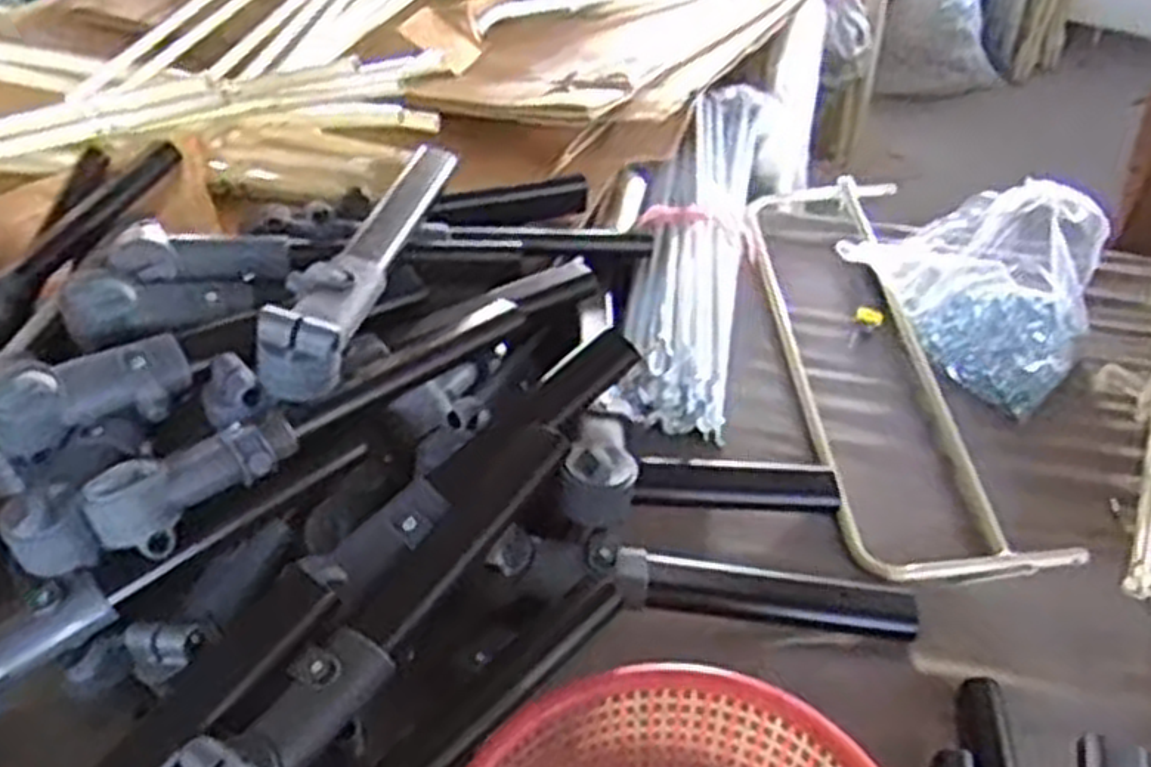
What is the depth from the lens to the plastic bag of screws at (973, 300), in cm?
115.4
